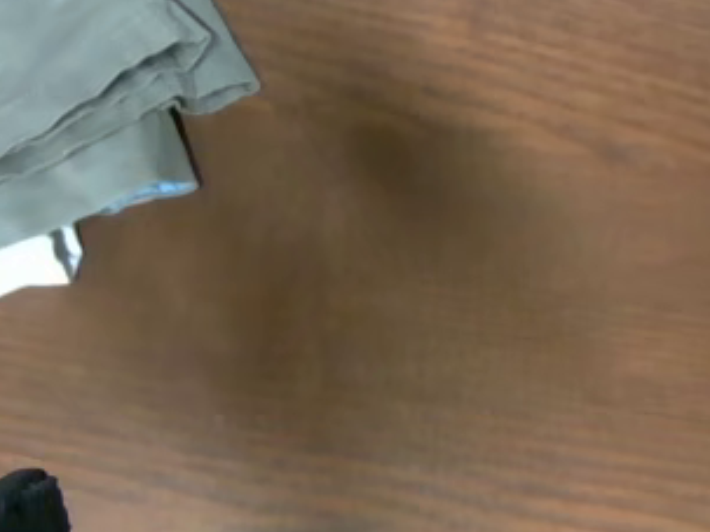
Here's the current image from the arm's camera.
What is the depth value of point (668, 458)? 0.33 metres from the camera.
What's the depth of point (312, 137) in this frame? I'd say 0.36 metres.
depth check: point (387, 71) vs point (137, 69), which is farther The more distant is point (387, 71).
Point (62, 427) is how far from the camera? About 0.32 metres from the camera.
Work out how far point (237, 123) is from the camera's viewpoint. Point (237, 123) sits about 0.36 metres away.
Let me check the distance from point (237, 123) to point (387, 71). Around 0.08 metres.
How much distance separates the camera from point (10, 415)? I'd say 0.32 metres.
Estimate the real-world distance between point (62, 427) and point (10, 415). Approximately 0.02 metres.
